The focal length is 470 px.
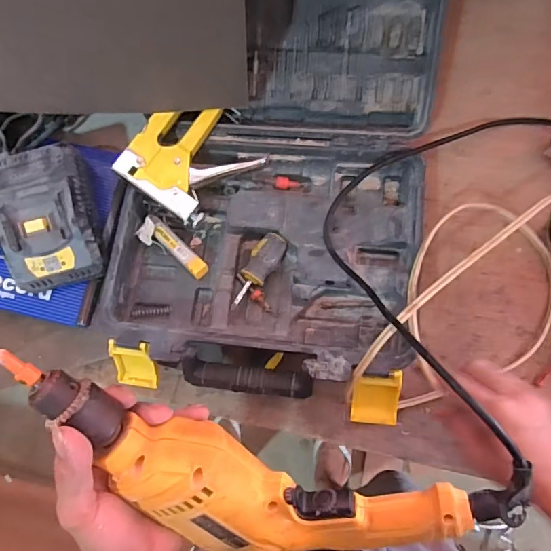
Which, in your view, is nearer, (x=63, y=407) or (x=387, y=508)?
(x=63, y=407)

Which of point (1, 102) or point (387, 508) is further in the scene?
point (1, 102)

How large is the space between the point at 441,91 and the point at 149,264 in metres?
0.42

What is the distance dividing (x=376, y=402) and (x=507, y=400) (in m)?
0.12

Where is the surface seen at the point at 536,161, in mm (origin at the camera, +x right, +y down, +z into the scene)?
(306, -132, 571)

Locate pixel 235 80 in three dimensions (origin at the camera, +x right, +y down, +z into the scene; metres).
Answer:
(-0.043, -0.202, 0.504)

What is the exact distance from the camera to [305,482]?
4.290ft

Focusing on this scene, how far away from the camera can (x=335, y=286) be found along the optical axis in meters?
0.52

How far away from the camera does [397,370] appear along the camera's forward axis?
46.4 centimetres

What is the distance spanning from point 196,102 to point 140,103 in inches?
2.55

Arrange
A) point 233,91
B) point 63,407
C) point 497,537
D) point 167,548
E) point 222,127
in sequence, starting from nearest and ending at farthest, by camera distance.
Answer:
point 63,407 < point 167,548 < point 233,91 < point 222,127 < point 497,537

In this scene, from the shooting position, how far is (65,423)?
29.4cm

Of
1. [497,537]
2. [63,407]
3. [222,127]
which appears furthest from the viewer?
[497,537]

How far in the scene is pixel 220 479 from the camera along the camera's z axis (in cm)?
31.4

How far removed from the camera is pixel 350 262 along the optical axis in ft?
1.73

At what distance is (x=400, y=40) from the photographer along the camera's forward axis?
553 mm

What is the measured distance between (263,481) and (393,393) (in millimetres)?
197

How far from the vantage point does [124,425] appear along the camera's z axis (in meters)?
0.33

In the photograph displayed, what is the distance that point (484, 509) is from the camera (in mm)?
328

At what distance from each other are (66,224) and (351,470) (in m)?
1.07

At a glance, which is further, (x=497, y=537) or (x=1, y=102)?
(x=497, y=537)

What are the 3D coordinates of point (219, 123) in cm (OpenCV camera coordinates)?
(-6.7, -17.9, 57.0)

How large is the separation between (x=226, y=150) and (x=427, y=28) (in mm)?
261
